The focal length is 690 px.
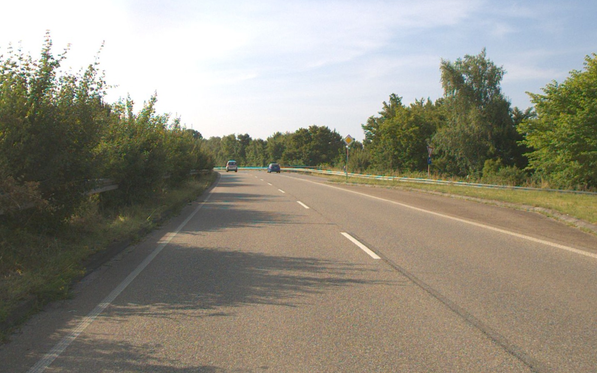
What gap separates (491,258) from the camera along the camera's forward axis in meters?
11.1

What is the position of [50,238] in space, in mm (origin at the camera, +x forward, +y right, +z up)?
(10698, -3874, -769)

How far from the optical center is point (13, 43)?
10.1m

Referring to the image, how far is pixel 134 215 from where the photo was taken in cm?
1572

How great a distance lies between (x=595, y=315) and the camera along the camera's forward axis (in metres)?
7.15

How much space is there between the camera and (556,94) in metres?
28.4

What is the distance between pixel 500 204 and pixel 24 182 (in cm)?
1872

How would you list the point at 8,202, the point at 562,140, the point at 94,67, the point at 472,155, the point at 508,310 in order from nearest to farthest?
the point at 508,310 < the point at 8,202 < the point at 94,67 < the point at 562,140 < the point at 472,155

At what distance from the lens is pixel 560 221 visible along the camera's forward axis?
18.3m

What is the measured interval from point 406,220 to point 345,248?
6.04 meters

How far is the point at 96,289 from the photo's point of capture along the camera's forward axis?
8.15 m

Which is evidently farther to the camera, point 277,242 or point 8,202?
point 277,242

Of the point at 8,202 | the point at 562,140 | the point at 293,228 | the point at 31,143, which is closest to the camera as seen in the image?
the point at 8,202

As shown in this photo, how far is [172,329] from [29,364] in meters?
1.48

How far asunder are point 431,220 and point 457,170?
4399 centimetres

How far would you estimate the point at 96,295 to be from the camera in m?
7.73

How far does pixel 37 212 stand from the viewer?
34.1 feet

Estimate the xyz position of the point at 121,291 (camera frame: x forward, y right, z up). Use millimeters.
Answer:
(7996, -2054, -1162)

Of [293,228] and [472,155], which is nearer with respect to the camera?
[293,228]

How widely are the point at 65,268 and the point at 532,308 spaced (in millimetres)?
5329

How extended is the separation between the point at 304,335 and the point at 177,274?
3.51m

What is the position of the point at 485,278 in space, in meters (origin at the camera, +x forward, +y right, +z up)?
(9.24, 2.45, -1.14)

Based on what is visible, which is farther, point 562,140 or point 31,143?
point 562,140
